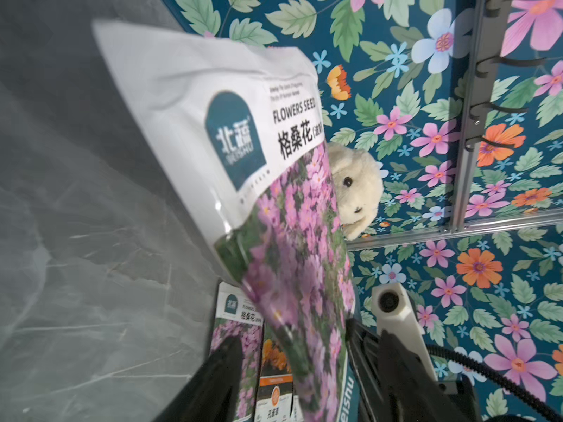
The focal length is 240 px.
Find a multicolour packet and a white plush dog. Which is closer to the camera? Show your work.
Multicolour packet: at (222, 100), depth ≈ 6.9 cm
White plush dog: at (358, 182), depth ≈ 35.1 cm
Comparison: 6.9 < 35.1
Closer: multicolour packet
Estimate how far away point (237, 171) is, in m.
0.071
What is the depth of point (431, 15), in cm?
32.8
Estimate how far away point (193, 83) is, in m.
0.060
